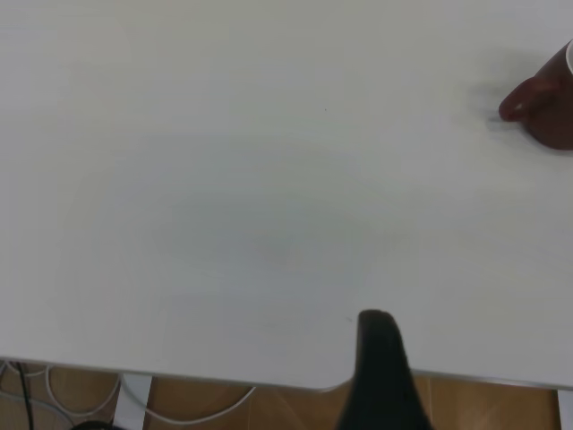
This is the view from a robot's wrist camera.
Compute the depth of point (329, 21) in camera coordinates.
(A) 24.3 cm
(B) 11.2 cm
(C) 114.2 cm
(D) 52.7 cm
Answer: D
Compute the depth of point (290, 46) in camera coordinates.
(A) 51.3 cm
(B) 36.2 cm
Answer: A
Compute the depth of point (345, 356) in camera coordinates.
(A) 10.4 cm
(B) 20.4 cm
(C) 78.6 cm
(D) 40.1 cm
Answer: A
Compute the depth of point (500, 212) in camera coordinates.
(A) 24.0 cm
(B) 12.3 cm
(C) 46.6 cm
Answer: C
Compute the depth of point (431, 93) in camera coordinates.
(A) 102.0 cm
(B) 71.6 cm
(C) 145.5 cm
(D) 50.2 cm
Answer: D
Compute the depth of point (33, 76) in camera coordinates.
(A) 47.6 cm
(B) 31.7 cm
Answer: A
